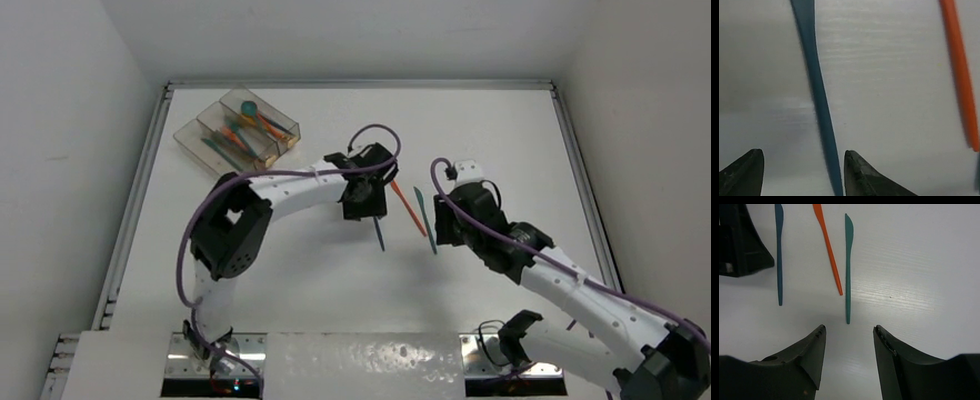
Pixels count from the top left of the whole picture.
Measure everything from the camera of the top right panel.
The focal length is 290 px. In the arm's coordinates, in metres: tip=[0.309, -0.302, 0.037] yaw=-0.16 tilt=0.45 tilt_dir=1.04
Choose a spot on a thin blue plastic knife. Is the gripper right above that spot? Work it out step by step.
Thin blue plastic knife: pixel (812, 60)
Spot straight below the gripper: (792, 123)
Gap right in the image ≈ 0.012 m
Gap up in the image ≈ 0.039 m
Image right, in the arm's axes = (cos(yaw), sin(yaw)) = (cos(-0.16), sin(-0.16)) = (0.987, -0.159)
Image up, in the arm's axes = (-sin(yaw), cos(yaw)) = (0.159, 0.987)
Move = gap right * image right + gap up * image up = 0.012 * (0.987, -0.159) + 0.039 * (0.159, 0.987) = (0.018, 0.037) m
Goal = tip + move = (0.309, -0.302) + (0.018, 0.037) = (0.327, -0.265) m
Length of the move = sqrt(0.018^2 + 0.037^2) = 0.041 m
Lined up (within 0.02 m)? 0.041 >= 0.02, so no
